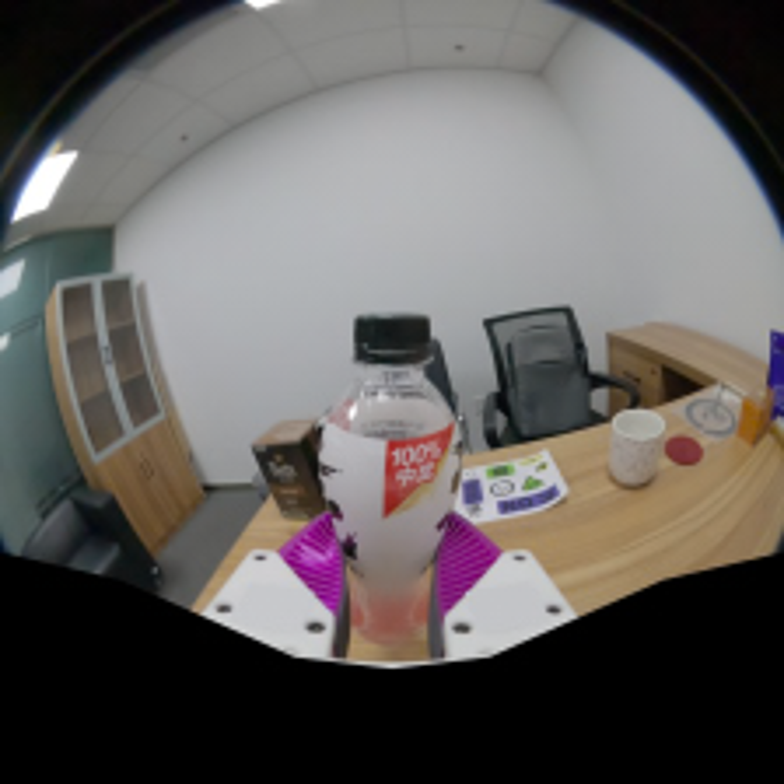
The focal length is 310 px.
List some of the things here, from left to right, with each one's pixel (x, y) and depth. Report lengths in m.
- dark brown box: [285, 456]; 0.423 m
- black office chair: [435, 369]; 1.339 m
- sticker sheet: [533, 484]; 0.411 m
- black office chair: [540, 355]; 1.046 m
- wooden cabinet: [635, 365]; 0.918 m
- white mug: [638, 435]; 0.350 m

